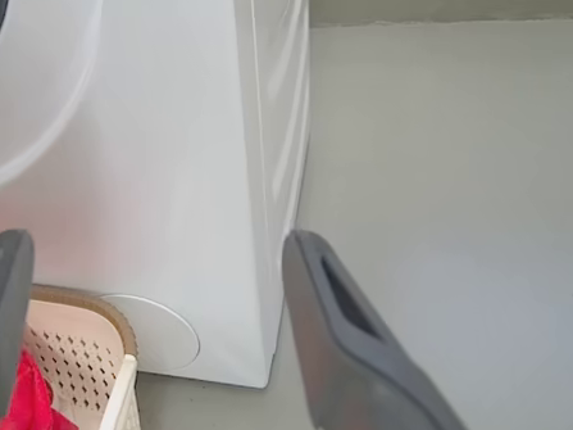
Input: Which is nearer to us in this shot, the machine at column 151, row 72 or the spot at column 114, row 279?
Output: I'd say the machine at column 151, row 72.
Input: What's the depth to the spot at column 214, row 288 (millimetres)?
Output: Roughly 511mm.
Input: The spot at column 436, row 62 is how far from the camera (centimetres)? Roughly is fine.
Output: The spot at column 436, row 62 sits about 111cm away.
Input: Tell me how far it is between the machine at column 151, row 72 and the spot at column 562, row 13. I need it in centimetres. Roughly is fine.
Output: approx 101cm
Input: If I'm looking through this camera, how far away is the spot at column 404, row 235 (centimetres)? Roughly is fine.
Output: It's about 80cm away.
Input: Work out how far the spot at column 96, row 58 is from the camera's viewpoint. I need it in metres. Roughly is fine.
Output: The depth is 0.38m.
